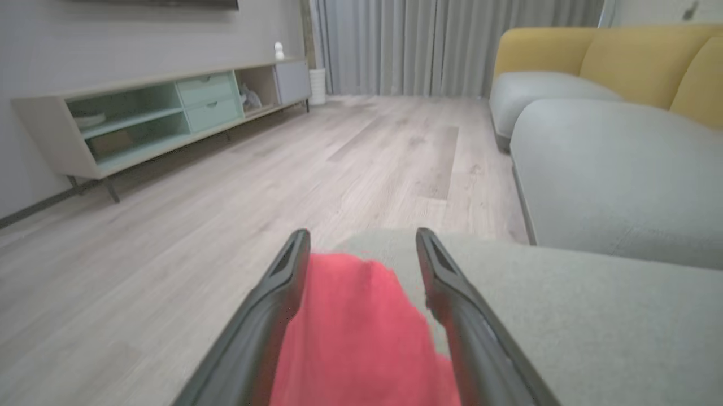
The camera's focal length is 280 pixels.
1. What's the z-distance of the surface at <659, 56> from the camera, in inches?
46.8 in.
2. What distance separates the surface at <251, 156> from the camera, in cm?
177.3 cm.
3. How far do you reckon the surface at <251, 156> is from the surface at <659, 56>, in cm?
220.2 cm.
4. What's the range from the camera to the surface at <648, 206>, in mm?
462 mm.
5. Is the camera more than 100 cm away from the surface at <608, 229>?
No.
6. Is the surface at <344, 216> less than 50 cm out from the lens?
No.
